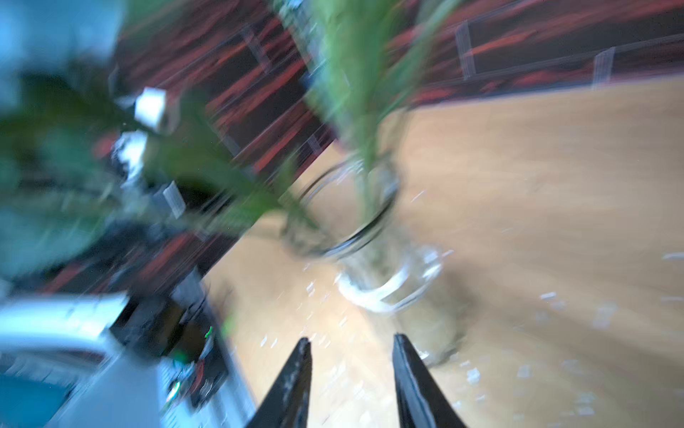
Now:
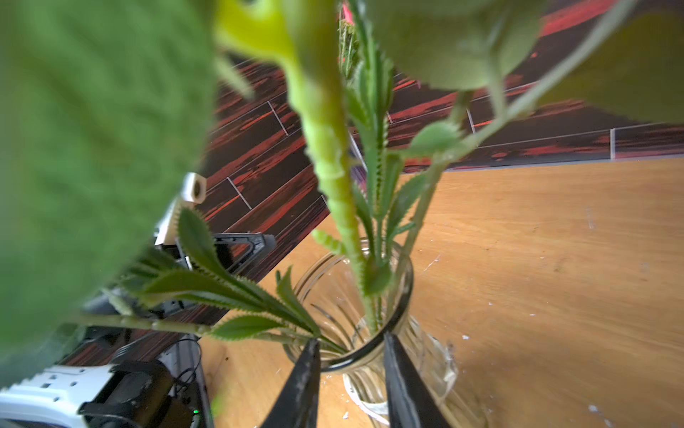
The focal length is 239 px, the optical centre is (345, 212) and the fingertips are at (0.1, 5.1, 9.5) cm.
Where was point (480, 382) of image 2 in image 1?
[456, 284]
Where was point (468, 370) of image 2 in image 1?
[447, 277]
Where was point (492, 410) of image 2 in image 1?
[466, 304]
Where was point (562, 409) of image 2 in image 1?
[524, 297]
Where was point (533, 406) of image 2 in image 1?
[499, 298]
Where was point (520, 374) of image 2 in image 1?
[491, 276]
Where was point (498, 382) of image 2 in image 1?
[473, 283]
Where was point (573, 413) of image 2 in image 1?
[532, 299]
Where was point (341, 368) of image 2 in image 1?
[338, 252]
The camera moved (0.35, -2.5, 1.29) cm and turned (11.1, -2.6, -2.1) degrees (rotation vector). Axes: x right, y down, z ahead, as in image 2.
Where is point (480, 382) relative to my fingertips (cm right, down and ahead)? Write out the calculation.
Same point in image 1: (456, 284)
Lens distortion: small, but non-square pixels can throw off triangulation
Estimated depth ≈ 26.6 cm
Right of the camera ≈ 14.9 cm
Down from the camera ≈ 17.6 cm
Offset = (right, down, depth) − fingertips = (14.9, 17.6, 26.6) − (0.1, 5.1, 9.5) = (14.8, 12.5, 17.1) cm
Would closing now pinch that exact spot? no
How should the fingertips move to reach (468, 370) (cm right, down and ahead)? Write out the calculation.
Same point in image 1: (447, 277)
Lens distortion: small, but non-square pixels can throw off triangulation
Estimated depth ≈ 27.8 cm
Right of the camera ≈ 14.2 cm
Down from the camera ≈ 17.2 cm
Offset = (right, down, depth) − fingertips = (14.2, 17.2, 27.8) − (0.1, 5.1, 9.5) = (14.1, 12.1, 18.3) cm
Would closing now pinch that exact spot? no
